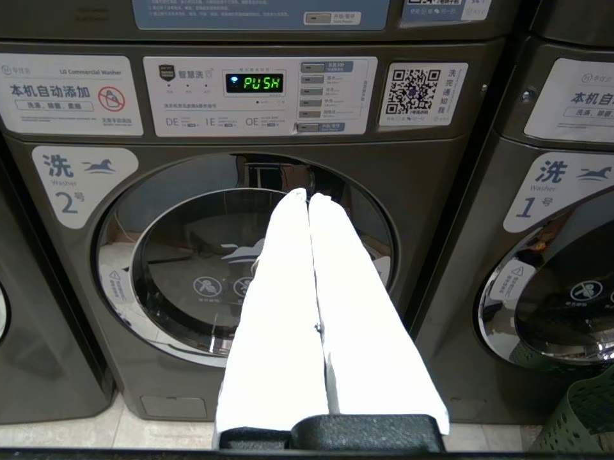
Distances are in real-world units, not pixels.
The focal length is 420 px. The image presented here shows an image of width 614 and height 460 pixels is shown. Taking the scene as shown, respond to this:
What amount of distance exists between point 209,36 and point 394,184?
344 millimetres

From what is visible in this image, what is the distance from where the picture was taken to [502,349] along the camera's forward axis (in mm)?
934

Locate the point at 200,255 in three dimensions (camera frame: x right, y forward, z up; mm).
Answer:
(-188, 726, -44)

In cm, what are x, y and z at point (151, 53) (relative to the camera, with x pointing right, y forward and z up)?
(-18.1, 47.6, 20.5)

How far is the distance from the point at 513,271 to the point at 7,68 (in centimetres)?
83.4

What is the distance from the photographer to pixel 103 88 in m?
0.496

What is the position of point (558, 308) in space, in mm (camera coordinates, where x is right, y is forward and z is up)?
(493, 871, -157)

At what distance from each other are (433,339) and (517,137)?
494mm

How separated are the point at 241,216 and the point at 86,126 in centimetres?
26.4

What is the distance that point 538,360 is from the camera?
3.149ft

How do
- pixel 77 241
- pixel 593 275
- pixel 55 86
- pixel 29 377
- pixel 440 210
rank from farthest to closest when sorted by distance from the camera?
pixel 29 377
pixel 593 275
pixel 440 210
pixel 77 241
pixel 55 86

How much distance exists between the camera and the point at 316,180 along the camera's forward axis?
0.638 metres

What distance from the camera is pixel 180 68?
490 millimetres

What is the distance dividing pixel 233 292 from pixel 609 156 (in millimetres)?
629

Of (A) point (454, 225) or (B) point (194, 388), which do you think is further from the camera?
(B) point (194, 388)

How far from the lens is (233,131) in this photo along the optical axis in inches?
21.87

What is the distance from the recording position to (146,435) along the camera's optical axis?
1081 millimetres

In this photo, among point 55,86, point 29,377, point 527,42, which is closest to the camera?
point 55,86

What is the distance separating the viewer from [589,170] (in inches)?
25.35

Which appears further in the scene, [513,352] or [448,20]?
[513,352]

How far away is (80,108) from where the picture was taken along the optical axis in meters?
0.511

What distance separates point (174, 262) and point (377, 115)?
16.59 inches

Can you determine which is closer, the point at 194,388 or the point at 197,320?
the point at 197,320
